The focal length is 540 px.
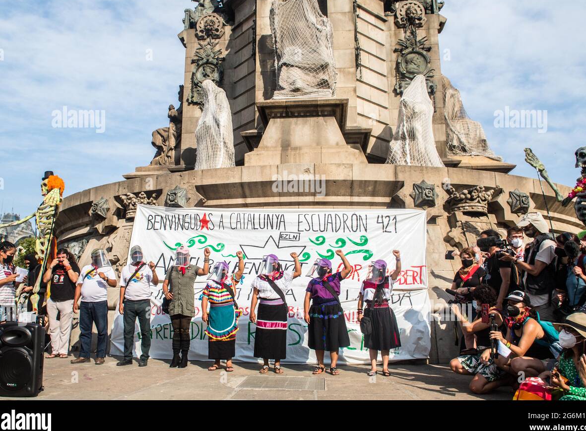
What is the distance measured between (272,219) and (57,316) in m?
3.93

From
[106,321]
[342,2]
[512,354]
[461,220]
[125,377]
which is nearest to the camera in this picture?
[512,354]

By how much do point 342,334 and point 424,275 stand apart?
204 centimetres

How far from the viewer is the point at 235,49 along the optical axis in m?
19.0

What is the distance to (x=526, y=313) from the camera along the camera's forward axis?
5.72m

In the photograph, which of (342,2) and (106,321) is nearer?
(106,321)

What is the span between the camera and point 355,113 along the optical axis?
16.3 m

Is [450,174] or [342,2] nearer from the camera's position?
[450,174]

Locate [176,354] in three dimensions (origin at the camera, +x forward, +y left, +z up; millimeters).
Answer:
(7946, 1708, -2044)

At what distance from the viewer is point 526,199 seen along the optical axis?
1137 cm

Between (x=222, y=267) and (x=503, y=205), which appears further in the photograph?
(x=503, y=205)

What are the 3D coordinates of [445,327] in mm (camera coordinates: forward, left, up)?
(8362, -2383, -1740)

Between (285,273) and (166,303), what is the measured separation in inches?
74.1

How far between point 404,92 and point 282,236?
7791 mm

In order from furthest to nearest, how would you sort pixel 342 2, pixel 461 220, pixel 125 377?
pixel 342 2
pixel 461 220
pixel 125 377

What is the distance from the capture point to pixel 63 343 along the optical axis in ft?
29.5

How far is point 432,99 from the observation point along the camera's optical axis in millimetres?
17863

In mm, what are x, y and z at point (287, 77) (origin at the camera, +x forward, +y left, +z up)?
(14953, 166, 3874)

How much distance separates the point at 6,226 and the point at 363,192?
7.39 m

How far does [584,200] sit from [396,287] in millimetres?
3201

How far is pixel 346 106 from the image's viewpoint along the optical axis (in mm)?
14380

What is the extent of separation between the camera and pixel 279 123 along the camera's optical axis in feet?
47.1

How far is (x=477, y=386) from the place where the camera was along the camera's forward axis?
19.2 feet
